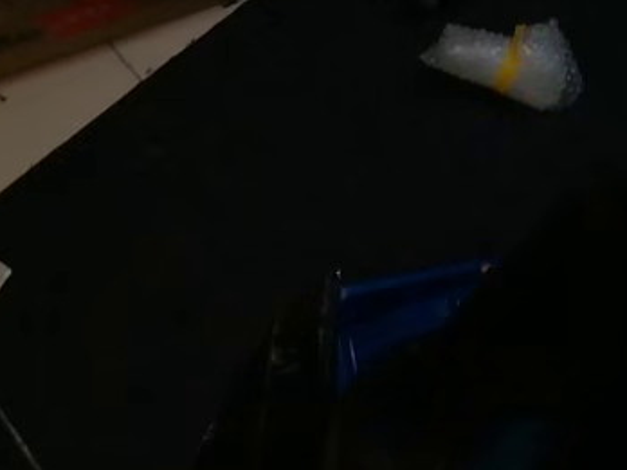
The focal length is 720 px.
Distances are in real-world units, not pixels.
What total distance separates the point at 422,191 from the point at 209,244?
21.3 cm

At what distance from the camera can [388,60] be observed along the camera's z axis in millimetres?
732

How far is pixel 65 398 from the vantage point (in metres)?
0.714

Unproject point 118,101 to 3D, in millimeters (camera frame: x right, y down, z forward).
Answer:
(-201, -138, 760)

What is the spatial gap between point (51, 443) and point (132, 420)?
8.0cm

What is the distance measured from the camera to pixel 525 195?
689 millimetres

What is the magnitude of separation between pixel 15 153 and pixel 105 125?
0.098 meters

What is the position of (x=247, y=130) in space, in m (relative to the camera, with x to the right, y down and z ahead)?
(-0.065, -0.105, 0.737)

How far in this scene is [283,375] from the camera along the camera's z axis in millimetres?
84

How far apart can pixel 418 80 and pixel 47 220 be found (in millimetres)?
398

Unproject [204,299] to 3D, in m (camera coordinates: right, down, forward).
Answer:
(-0.104, 0.062, 0.713)

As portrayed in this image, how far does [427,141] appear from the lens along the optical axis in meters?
0.711

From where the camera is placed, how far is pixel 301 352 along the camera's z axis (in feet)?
0.284

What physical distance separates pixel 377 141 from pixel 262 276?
0.571ft

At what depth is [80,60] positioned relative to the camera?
77.6 cm

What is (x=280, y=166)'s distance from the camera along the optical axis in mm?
726

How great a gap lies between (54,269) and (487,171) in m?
0.435

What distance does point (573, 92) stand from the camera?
0.682 metres
